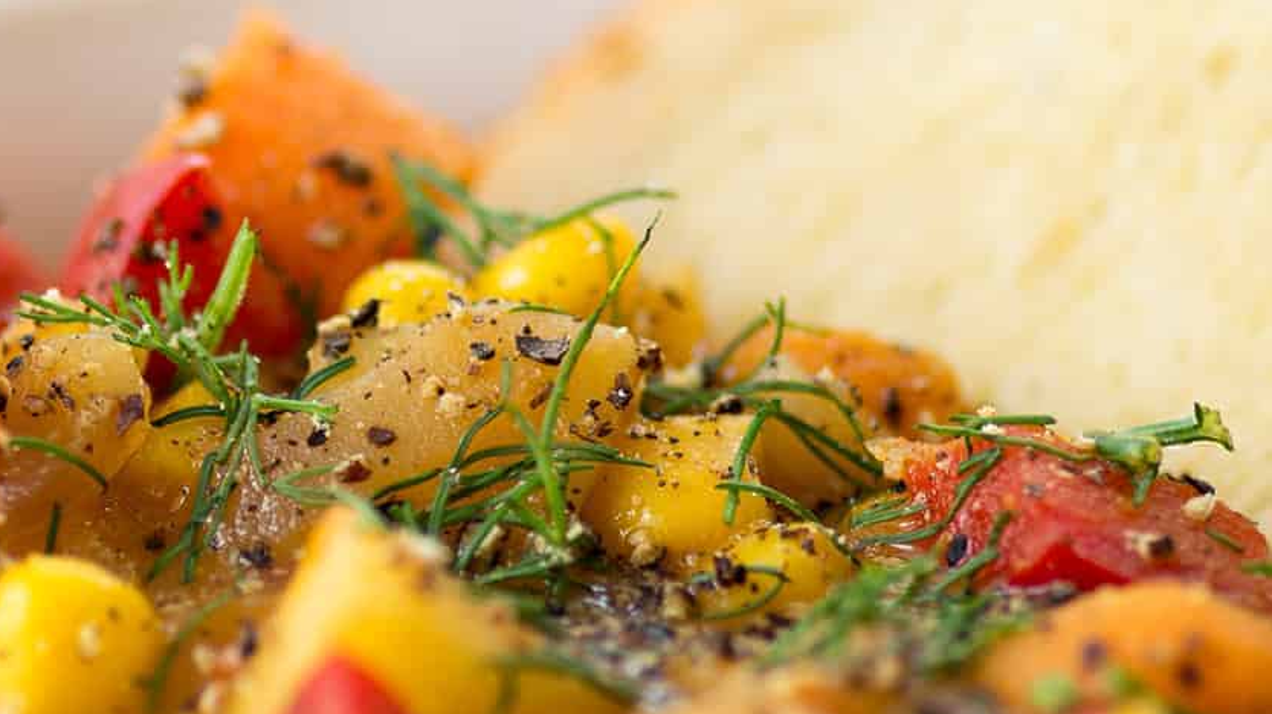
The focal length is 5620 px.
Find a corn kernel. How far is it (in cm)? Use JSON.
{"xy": [590, 278], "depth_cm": 28.9}
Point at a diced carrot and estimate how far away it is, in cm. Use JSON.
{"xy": [304, 157], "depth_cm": 29.9}
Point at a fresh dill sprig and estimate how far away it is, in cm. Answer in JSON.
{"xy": [506, 478], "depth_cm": 27.2}
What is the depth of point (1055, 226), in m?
0.30
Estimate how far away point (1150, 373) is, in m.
0.29
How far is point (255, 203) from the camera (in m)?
0.30
